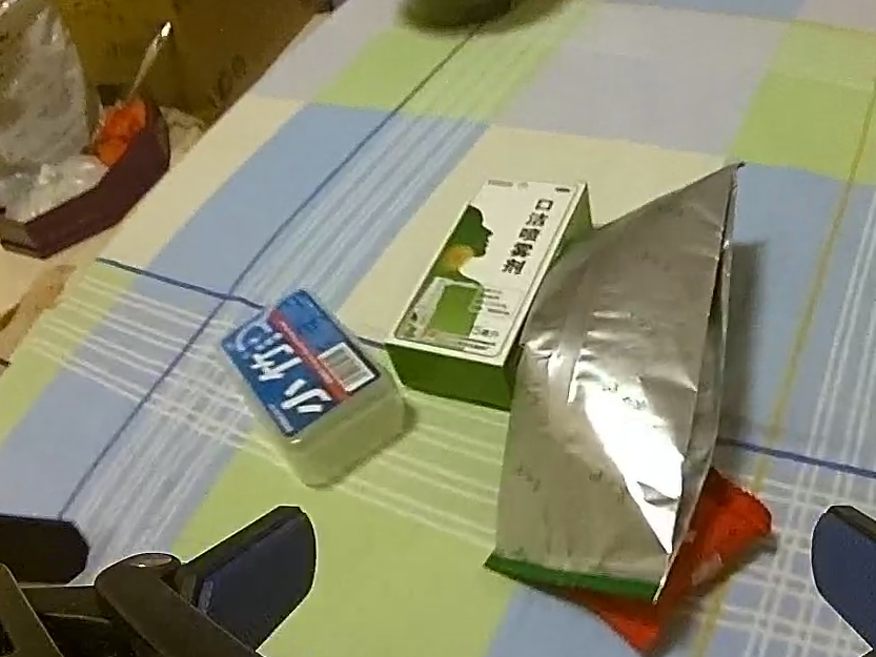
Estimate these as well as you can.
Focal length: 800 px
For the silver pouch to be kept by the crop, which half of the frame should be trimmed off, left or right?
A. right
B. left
B

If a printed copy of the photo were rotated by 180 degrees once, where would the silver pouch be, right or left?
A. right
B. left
B

